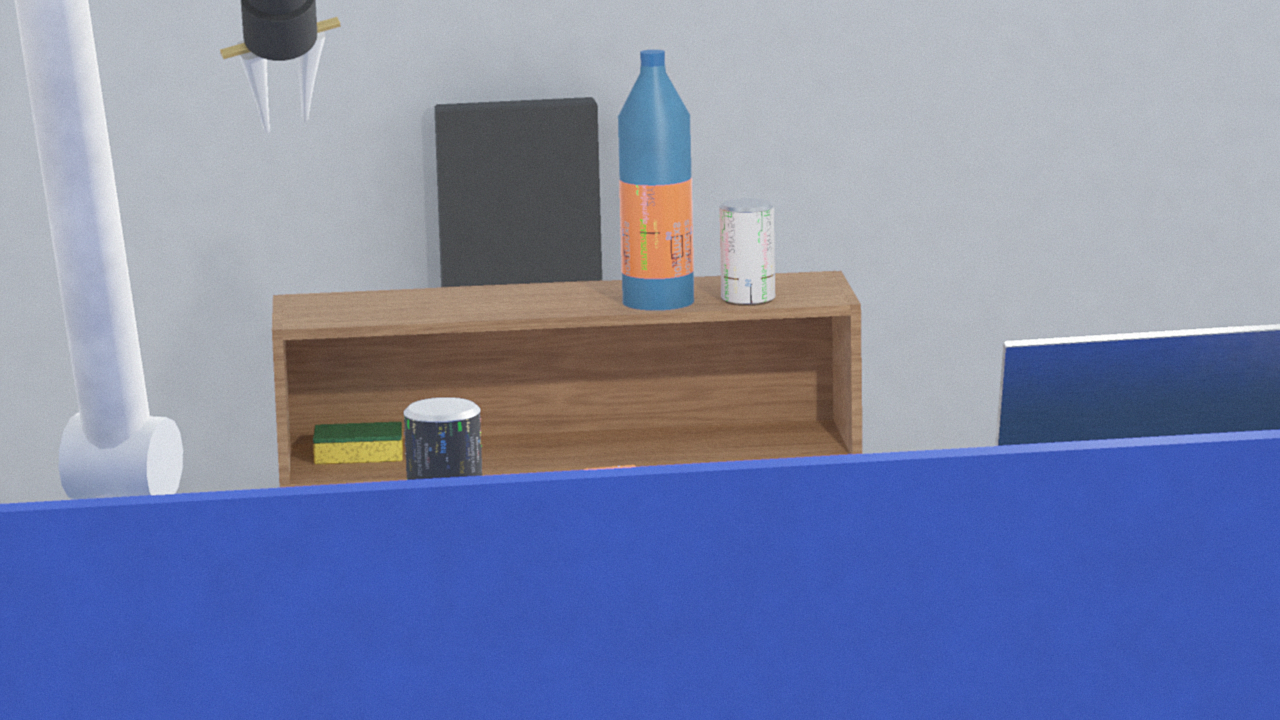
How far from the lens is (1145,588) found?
272.6 cm

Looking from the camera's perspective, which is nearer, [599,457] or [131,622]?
[131,622]

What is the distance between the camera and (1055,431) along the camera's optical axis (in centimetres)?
323.2

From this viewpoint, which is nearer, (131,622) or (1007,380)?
(131,622)

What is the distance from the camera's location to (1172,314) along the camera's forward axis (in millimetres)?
6852

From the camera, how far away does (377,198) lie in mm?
6683

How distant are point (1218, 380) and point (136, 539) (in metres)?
1.020

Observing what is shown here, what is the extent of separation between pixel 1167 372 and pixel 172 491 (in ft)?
2.778

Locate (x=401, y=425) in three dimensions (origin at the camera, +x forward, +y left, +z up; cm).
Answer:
(488.0, 29.8, -8.2)

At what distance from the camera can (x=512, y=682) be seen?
2.685m

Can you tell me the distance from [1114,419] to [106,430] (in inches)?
33.15

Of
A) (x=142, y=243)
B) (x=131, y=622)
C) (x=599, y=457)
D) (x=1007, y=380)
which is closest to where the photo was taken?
(x=131, y=622)

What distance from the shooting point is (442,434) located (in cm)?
337.3

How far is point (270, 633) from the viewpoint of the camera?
265.5 centimetres

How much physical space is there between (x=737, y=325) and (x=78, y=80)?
1.880 meters

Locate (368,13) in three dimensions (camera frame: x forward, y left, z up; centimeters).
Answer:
(660.3, 45.8, 58.5)

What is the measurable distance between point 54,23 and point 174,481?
1.417ft

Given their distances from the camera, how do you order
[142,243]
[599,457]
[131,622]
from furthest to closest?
1. [142,243]
2. [599,457]
3. [131,622]

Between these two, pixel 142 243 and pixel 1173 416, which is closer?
pixel 1173 416

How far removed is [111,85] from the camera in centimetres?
659.7

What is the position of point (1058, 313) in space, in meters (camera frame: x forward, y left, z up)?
(6.835, -0.731, 0.081)

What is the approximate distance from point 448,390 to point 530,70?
1803mm

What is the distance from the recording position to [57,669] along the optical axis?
264.3 centimetres
